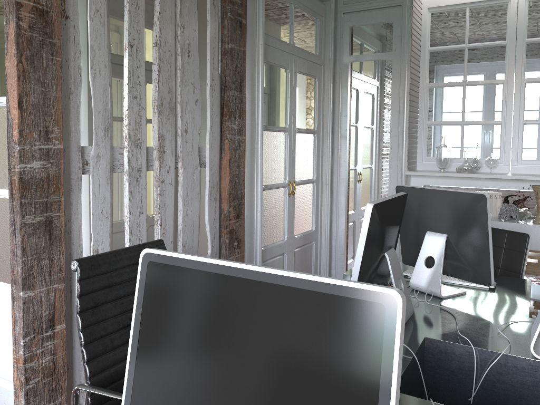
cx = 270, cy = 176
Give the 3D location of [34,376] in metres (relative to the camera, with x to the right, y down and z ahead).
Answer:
(-0.87, 0.74, 1.73)

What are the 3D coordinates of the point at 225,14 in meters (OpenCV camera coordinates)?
(-0.26, -0.94, 2.71)

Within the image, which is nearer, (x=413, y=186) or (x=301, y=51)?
(x=413, y=186)

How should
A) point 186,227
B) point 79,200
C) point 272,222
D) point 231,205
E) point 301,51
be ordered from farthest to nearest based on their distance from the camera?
point 301,51
point 272,222
point 231,205
point 186,227
point 79,200

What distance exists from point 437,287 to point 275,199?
4.96 feet

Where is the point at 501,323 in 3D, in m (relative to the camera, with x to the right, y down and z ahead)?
(0.89, 0.57, 1.80)

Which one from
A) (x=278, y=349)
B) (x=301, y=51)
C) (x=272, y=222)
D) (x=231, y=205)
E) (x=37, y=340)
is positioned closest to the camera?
(x=278, y=349)

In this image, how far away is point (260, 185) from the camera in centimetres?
303

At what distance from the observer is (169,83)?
234cm

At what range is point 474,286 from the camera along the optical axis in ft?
7.46

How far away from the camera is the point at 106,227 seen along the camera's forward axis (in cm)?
204

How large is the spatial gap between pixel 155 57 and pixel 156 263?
1639 mm

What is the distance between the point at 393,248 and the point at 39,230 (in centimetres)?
135

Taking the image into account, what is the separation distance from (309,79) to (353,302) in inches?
129

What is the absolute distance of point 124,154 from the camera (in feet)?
7.00

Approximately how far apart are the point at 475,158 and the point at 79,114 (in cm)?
305

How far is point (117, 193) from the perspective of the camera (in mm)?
5129

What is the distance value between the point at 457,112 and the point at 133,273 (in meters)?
3.18

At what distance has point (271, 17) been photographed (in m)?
3.23

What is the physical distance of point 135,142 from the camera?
217cm

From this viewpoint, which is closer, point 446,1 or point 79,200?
point 79,200

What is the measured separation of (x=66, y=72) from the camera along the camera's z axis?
1835 millimetres
